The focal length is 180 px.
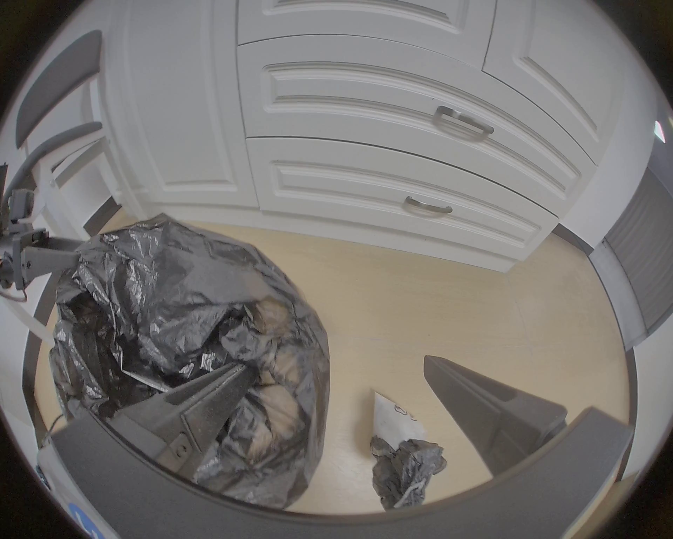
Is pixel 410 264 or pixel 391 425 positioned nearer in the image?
pixel 391 425

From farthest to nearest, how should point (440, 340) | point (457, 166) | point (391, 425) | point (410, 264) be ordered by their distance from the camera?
point (410, 264), point (440, 340), point (457, 166), point (391, 425)

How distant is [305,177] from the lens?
1.163 feet

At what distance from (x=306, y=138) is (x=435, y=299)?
0.455 m

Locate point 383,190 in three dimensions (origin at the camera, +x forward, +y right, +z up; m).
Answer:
(0.352, 0.099, 0.166)

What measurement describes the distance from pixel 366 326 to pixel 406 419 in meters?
0.188

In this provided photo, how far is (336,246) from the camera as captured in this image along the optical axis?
49.1 centimetres

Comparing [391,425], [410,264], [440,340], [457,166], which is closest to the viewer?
[391,425]

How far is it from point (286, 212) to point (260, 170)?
0.394 feet

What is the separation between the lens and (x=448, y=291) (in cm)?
43.0

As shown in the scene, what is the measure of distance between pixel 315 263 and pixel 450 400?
0.408 m

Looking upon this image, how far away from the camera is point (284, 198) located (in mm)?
402

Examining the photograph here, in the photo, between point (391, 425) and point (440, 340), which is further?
point (440, 340)

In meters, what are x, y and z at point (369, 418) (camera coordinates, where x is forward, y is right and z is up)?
(0.258, 0.057, -0.255)

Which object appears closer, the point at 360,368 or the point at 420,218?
the point at 360,368

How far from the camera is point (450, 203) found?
340 millimetres

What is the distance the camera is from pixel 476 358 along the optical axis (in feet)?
1.062

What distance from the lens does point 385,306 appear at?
39.3 cm

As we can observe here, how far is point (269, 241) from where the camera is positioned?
19.08 inches

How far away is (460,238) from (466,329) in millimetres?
228

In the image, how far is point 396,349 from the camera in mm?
336

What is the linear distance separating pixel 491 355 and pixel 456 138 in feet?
1.540

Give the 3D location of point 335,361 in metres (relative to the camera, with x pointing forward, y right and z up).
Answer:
(0.316, -0.002, -0.170)
